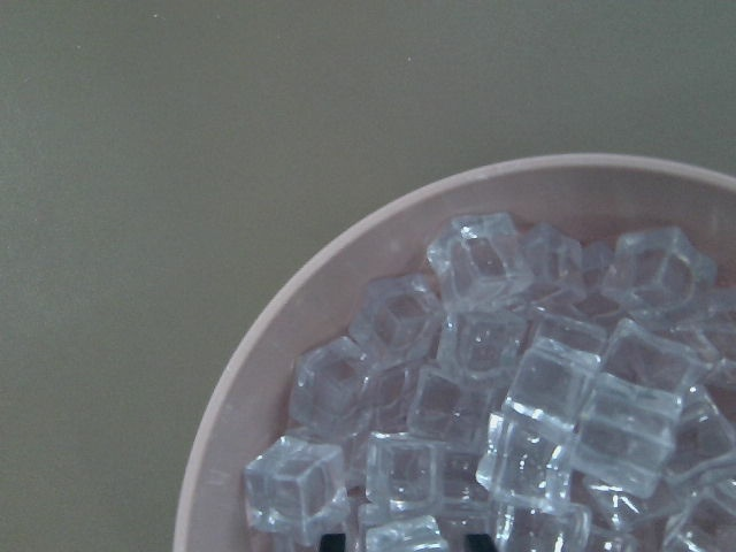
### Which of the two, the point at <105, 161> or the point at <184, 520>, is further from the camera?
point at <105, 161>

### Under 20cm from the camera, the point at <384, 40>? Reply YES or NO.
NO

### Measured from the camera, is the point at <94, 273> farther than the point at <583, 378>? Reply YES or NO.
YES

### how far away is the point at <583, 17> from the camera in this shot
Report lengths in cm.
24.7

